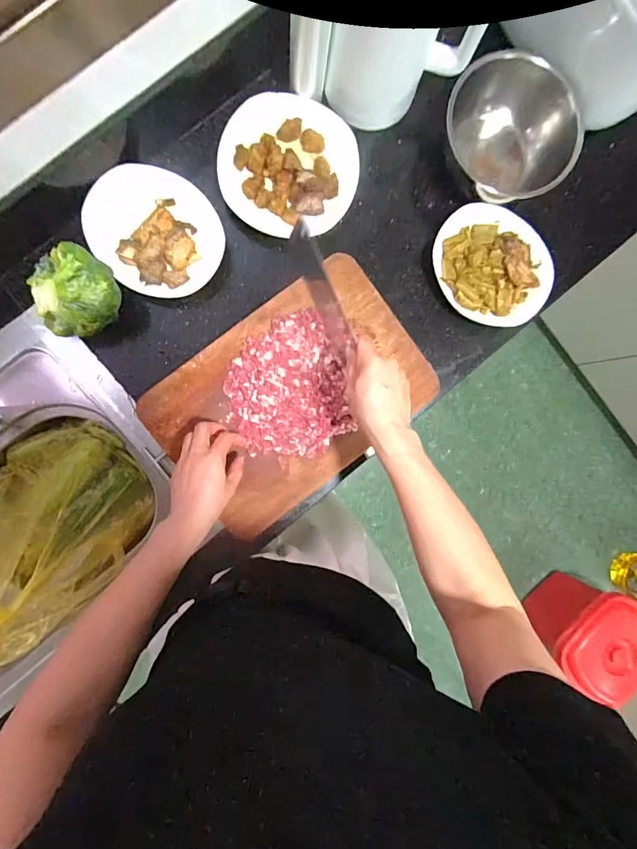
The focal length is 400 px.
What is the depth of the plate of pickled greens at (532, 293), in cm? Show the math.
Opposite edges: (493, 205), (493, 327)
Actual span ≈ 19.1 cm
Apparent span = 327 − 205 = 122 px
Distance = focal length × actual span ÷ apparent span = 400 × 19.1 ÷ 122 = 62.6 cm
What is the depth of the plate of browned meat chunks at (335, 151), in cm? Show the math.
Opposite edges: (287, 92), (287, 238)
Actual span ≈ 21.5 cm
Apparent span = 238 − 92 = 146 px
Distance = focal length × actual span ÷ apparent span = 400 × 21.5 ÷ 146 = 58.9 cm
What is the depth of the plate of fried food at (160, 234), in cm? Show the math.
Opposite edges: (82, 230), (224, 230)
Actual span ≈ 20.3 cm
Apparent span = 224 − 82 = 142 px
Distance = focal length × actual span ÷ apparent span = 400 × 20.3 ÷ 142 = 57.2 cm
